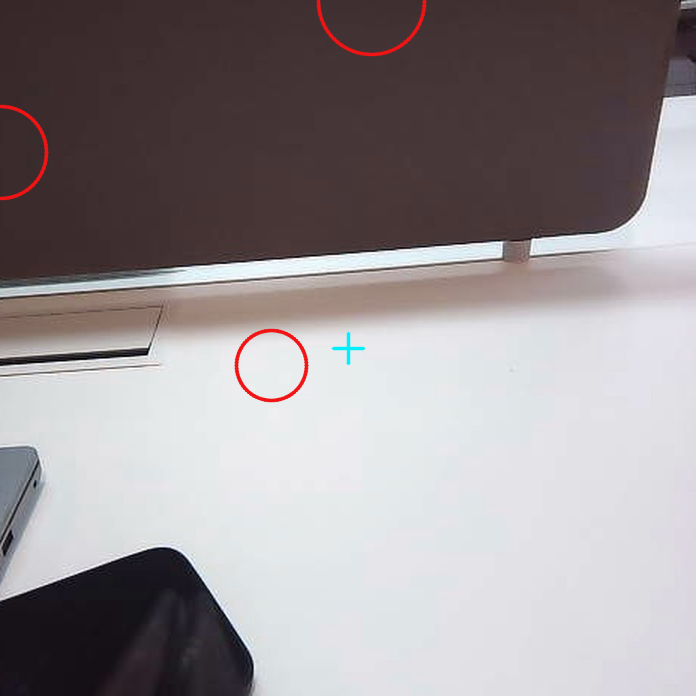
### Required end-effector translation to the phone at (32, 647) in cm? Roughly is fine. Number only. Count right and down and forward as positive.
-8, 15, 10

